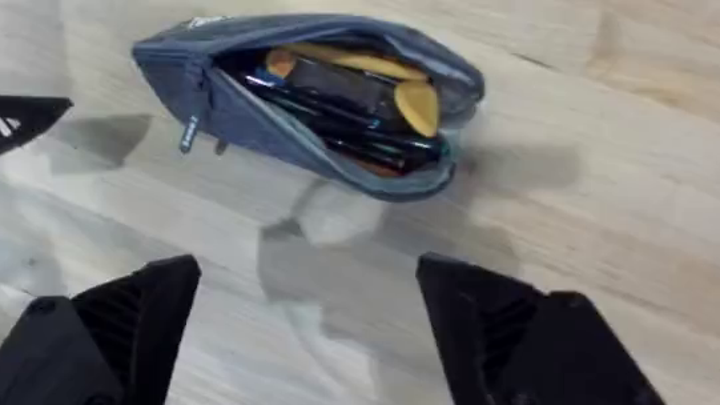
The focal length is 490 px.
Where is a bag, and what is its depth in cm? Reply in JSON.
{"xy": [205, 97], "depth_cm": 30.9}
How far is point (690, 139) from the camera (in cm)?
33.6
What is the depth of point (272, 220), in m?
0.387
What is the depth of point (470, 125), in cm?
35.7
